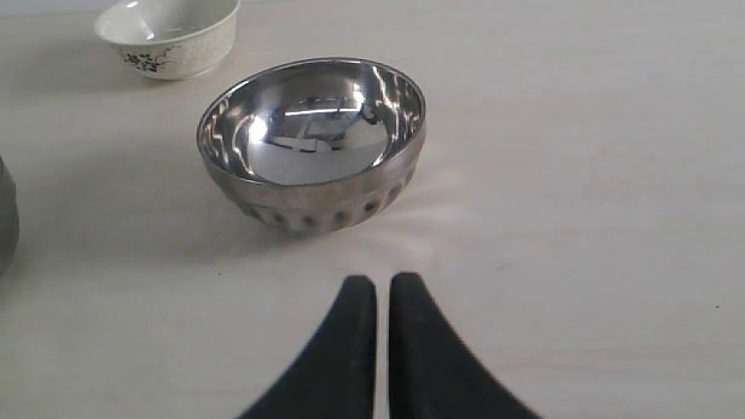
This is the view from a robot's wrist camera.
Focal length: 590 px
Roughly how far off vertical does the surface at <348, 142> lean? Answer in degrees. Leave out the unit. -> 73
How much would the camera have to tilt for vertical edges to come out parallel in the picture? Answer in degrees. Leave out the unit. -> 42
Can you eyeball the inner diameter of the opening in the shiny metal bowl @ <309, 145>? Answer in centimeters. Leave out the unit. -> 12.0
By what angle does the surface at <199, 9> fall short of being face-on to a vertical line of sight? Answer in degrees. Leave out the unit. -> 57
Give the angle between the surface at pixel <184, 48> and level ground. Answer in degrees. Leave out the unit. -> 66
